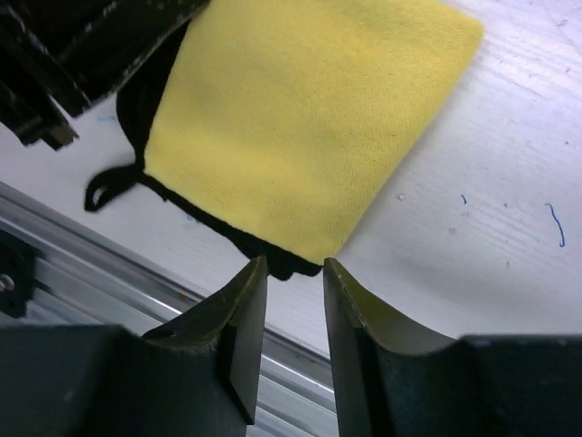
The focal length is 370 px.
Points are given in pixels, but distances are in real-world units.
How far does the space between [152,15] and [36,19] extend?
0.144 ft

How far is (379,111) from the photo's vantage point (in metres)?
0.171

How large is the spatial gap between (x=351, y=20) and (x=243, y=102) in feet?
0.213

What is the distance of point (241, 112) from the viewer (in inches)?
7.59

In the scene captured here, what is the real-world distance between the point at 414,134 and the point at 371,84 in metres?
0.031

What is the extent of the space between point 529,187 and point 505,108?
0.040 metres

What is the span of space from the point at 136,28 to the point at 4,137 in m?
0.173

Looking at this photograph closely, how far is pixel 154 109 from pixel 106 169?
2.40 inches

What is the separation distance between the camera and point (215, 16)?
177 mm

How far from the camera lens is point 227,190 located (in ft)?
0.689

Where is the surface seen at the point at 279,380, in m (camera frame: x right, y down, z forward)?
(-0.008, 0.114, 0.253)

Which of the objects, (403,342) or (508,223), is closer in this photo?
(403,342)

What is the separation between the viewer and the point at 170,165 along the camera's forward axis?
214 millimetres

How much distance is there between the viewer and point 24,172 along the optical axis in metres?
0.264

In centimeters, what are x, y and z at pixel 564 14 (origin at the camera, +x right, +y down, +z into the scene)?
(11.3, -8.4, 14.7)

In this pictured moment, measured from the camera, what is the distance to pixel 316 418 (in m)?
0.254

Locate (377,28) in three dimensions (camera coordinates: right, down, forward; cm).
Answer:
(3.9, -8.6, 16.4)

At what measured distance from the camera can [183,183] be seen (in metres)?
0.217

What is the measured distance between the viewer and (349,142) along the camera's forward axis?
0.588ft

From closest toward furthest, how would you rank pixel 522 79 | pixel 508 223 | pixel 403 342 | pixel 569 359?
pixel 569 359 < pixel 403 342 < pixel 522 79 < pixel 508 223

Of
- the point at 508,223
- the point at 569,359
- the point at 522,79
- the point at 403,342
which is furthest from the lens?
the point at 508,223

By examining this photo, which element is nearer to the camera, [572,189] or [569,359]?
[569,359]
